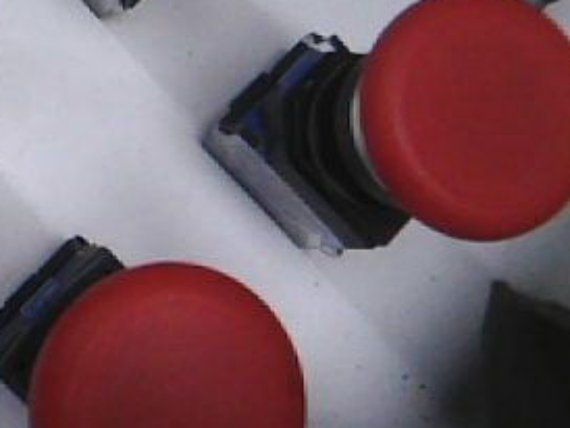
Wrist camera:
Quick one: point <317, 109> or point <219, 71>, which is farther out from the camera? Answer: point <219, 71>
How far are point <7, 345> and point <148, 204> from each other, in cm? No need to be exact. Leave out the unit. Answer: 5
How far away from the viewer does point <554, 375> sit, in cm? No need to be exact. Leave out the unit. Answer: 10
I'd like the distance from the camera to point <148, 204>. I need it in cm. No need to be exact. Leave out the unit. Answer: 21
